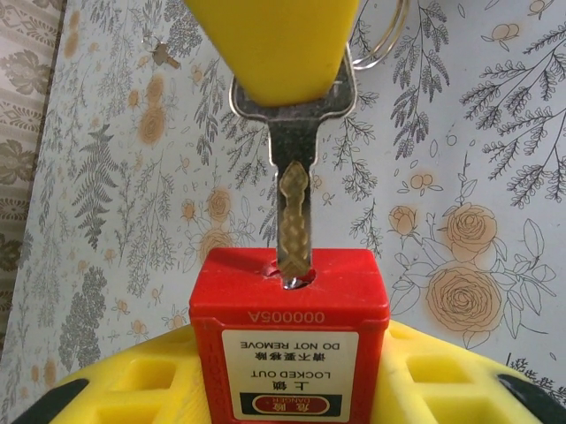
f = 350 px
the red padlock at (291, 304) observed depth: 6.3 centimetres
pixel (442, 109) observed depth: 21.7 centimetres
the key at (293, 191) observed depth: 6.7 centimetres
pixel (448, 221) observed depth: 20.7 centimetres
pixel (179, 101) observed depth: 35.7 centimetres
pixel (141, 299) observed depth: 34.9 centimetres
